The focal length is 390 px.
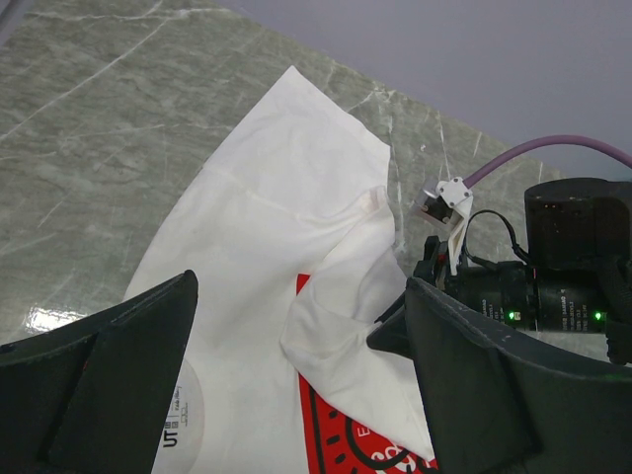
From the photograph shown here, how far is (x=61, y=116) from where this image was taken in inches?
14.58

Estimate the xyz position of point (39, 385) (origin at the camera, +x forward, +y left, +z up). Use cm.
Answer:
(6.7, 4.8, -2.5)

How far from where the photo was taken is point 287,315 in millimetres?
395

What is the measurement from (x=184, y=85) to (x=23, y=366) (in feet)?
1.435

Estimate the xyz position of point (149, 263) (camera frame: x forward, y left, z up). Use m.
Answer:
(0.358, 0.154, -0.022)

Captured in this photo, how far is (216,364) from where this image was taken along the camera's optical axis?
0.351m

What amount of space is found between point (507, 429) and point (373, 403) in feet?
1.170

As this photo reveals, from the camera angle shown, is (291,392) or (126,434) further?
(291,392)

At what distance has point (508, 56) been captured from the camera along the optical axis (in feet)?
1.748

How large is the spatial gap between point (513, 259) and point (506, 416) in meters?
0.572

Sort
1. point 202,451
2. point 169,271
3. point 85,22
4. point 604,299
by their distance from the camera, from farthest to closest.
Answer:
point 85,22, point 169,271, point 202,451, point 604,299

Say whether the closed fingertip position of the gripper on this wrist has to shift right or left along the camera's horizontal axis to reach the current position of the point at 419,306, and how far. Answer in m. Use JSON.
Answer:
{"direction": "right", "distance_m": 0.041}

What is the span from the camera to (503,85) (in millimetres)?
576

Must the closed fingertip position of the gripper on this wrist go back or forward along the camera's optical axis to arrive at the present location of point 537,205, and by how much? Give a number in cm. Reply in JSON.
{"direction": "forward", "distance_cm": 12.1}

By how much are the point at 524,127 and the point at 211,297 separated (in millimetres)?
583

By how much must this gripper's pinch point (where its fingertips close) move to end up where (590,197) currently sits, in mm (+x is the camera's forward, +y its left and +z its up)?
(104, -188, 46)

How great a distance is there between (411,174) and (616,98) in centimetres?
33.9

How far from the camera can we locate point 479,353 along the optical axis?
0.270 ft

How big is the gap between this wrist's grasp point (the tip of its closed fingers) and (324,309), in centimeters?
26.5

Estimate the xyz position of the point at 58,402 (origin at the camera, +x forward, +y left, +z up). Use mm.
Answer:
(71, 48, -30)

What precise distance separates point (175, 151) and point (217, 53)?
0.155 meters

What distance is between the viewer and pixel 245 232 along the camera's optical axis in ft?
1.336

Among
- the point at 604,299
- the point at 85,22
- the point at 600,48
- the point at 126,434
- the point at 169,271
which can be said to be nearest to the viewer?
the point at 126,434

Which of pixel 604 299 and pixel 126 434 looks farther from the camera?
pixel 604 299

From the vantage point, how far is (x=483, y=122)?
645mm

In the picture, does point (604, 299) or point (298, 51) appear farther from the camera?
point (298, 51)

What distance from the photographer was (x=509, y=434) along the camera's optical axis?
70 mm
